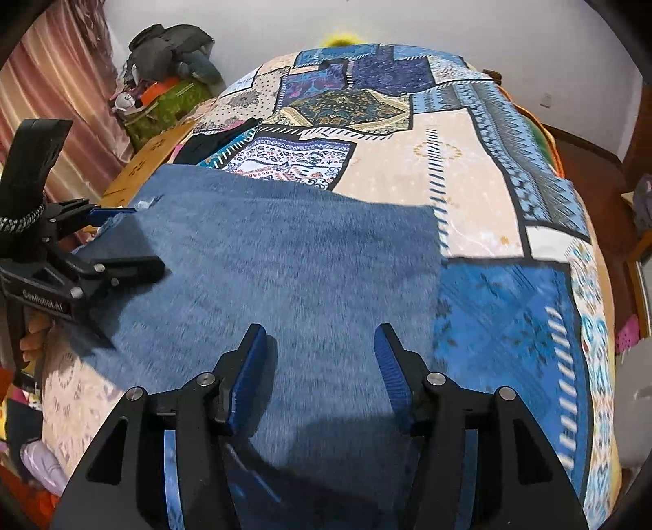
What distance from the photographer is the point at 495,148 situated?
0.223 metres

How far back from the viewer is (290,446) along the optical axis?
92 millimetres

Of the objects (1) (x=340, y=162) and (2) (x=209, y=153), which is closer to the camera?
(1) (x=340, y=162)

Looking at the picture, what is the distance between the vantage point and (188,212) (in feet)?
0.625

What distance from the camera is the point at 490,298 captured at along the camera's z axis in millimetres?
126

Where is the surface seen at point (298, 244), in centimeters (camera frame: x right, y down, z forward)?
(-1.2, -1.6, 15.7)

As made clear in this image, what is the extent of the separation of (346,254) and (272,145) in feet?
0.821

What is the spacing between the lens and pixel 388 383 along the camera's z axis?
0.090 m

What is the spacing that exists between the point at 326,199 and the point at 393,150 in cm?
15.2

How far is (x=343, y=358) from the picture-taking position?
0.116 metres

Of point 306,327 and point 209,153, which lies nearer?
point 306,327

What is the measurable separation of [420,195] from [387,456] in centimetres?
18.8

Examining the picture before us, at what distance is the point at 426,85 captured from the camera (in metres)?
0.377

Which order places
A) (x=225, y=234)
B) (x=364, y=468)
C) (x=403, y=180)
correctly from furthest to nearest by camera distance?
1. (x=403, y=180)
2. (x=225, y=234)
3. (x=364, y=468)

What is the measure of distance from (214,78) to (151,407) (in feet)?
6.348

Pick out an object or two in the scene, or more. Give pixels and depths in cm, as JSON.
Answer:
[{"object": "patchwork bed cover", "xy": [468, 171], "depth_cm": 18.8}]

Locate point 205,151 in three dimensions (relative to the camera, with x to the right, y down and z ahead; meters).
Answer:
(-0.242, -0.256, 0.459)

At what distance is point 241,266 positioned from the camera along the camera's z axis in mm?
153
